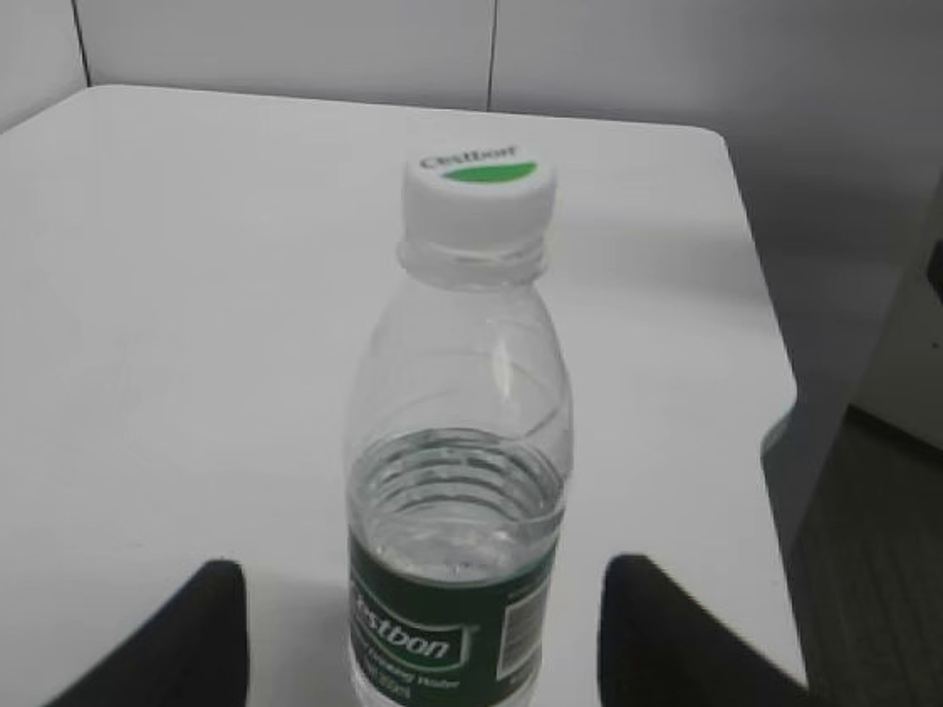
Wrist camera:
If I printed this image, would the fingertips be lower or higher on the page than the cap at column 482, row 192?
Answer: Lower.
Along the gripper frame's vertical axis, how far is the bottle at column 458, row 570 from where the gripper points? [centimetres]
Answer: Down by 4.0 centimeters.
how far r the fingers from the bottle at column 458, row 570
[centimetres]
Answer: Approximately 8.1 centimeters.
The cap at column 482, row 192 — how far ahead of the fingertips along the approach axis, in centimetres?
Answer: Approximately 6.2 centimeters.
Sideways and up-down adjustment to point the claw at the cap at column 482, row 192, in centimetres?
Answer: Right by 1.1 centimeters and up by 5.2 centimeters.
